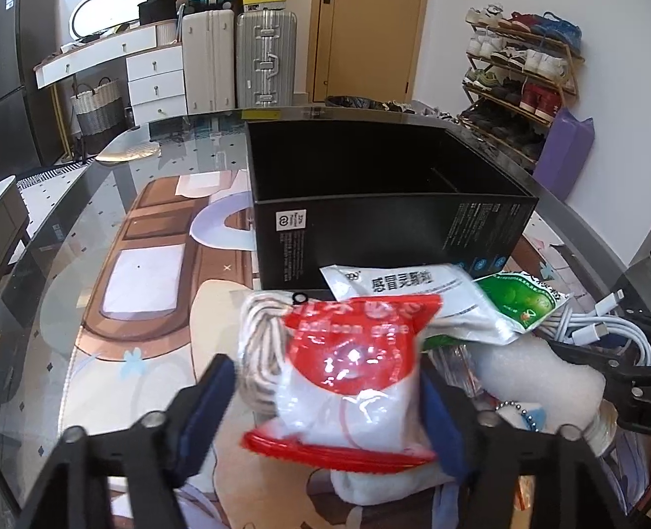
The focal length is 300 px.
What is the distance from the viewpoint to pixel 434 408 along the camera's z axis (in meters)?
0.08

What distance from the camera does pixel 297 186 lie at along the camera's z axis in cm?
24.6

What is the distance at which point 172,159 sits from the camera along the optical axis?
338 mm

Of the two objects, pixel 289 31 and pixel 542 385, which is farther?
pixel 289 31

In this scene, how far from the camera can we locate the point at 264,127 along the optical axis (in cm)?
20.6

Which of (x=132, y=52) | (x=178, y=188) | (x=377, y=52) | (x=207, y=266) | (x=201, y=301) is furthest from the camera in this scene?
(x=377, y=52)

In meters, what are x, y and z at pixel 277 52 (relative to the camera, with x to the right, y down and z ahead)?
(-0.276, -1.234, 1.431)

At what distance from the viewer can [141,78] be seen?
4.205 ft

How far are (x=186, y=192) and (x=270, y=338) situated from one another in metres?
0.21

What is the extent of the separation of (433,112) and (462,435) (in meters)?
2.33

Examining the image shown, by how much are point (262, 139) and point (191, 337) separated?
148mm

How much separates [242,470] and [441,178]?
0.866 feet

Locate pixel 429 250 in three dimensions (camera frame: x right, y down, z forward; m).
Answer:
(0.060, -0.008, 0.167)

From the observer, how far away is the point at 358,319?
4.09 inches

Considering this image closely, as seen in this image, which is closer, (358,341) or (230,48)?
(358,341)

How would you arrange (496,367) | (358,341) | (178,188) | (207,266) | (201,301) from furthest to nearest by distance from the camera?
1. (178,188)
2. (207,266)
3. (201,301)
4. (496,367)
5. (358,341)

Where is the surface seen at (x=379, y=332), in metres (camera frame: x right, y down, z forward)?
(0.018, 0.023, 0.098)

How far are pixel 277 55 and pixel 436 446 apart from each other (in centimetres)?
189.4

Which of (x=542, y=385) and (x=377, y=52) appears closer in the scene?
(x=542, y=385)

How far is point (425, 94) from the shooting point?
86.04 inches

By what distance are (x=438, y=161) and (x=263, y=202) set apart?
198 millimetres

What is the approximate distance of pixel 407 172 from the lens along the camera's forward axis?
26.1 cm

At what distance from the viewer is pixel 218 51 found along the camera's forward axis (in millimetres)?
1333
